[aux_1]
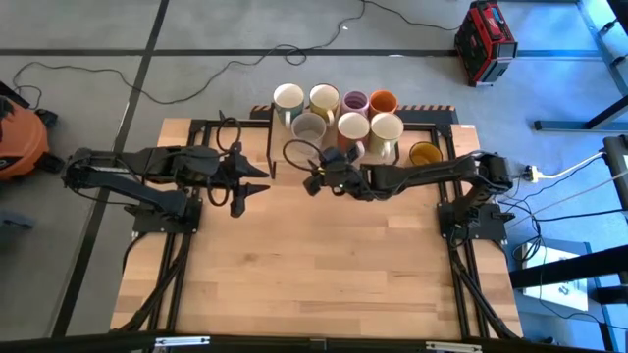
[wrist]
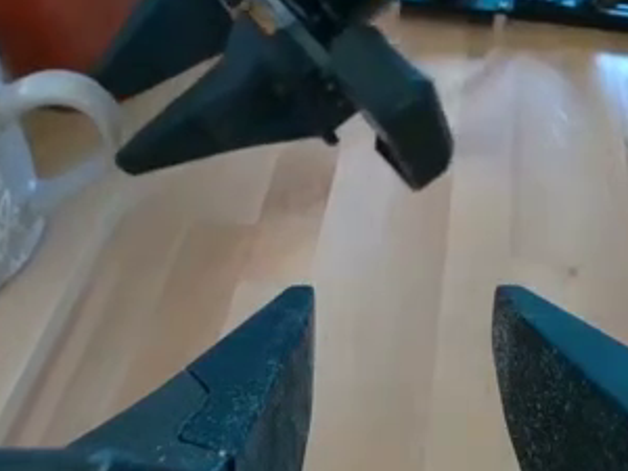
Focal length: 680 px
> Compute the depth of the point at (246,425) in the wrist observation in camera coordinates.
2.5 in or so.
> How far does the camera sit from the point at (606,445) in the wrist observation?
Its depth is about 2.8 in.
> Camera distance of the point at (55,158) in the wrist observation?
14.0 in.
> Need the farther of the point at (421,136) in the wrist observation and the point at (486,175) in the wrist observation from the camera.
Farther: the point at (486,175) in the wrist observation
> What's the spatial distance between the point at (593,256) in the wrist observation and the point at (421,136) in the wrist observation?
Around 13.3 in.
